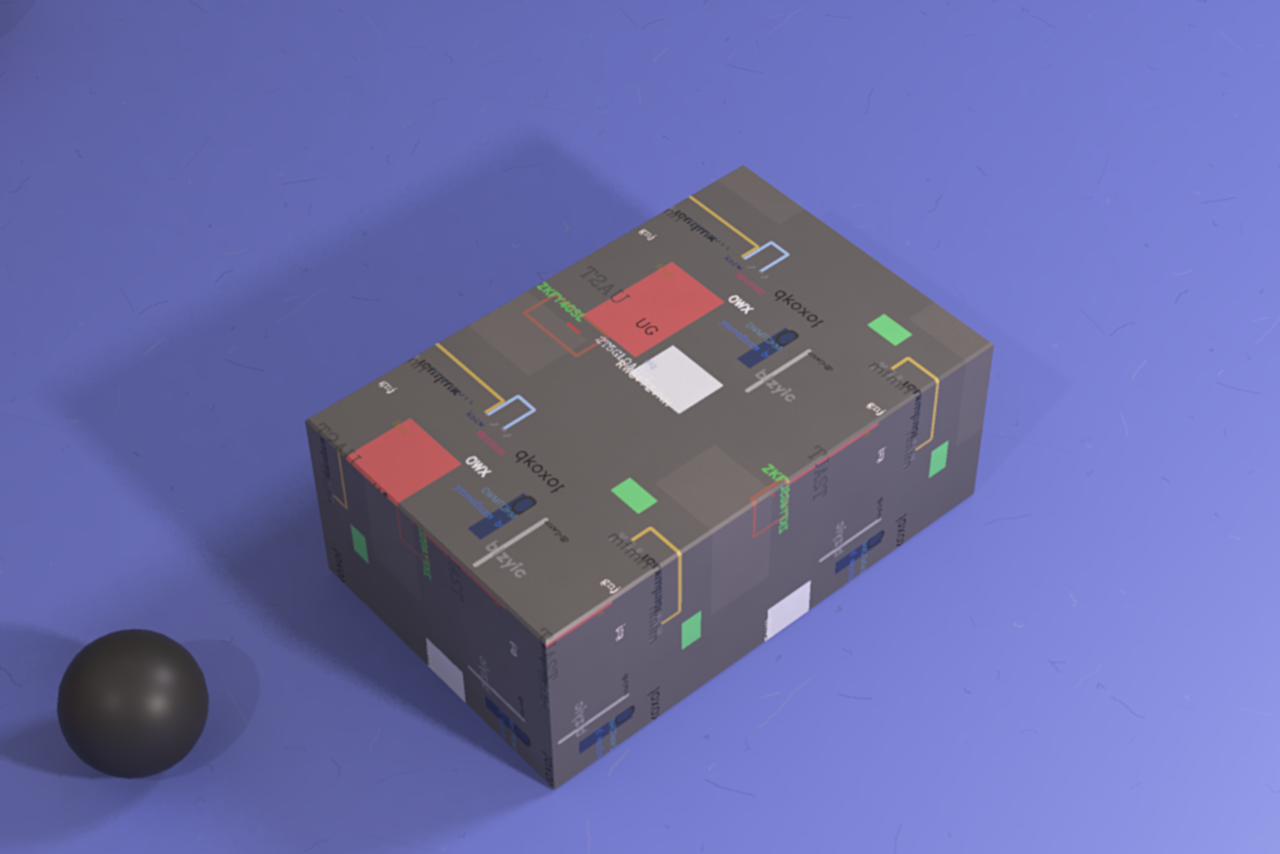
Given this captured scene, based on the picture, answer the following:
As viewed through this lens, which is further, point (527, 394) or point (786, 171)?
point (786, 171)

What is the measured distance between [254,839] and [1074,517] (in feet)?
0.841

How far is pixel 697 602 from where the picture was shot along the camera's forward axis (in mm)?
638

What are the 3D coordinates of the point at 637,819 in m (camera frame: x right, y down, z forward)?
(-0.001, 0.104, 0.637)

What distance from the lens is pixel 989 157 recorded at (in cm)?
82.3

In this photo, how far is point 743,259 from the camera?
2.277 feet

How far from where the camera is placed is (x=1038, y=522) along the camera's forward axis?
708 mm

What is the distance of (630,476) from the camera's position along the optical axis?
0.636 metres

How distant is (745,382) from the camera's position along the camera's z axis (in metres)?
0.659

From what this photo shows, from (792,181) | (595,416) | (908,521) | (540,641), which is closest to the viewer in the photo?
(540,641)

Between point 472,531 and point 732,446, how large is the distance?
0.075 meters

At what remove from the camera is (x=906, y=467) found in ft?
2.217

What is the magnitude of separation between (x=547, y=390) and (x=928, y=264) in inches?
7.12

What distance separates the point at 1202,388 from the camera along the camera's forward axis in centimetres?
74.5

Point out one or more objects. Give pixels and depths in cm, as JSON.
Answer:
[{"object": "ball", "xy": [132, 703], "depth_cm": 62.1}]

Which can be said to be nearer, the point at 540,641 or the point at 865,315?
the point at 540,641

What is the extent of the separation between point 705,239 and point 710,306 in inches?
1.12

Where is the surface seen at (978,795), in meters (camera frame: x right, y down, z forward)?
(0.091, 0.099, 0.641)
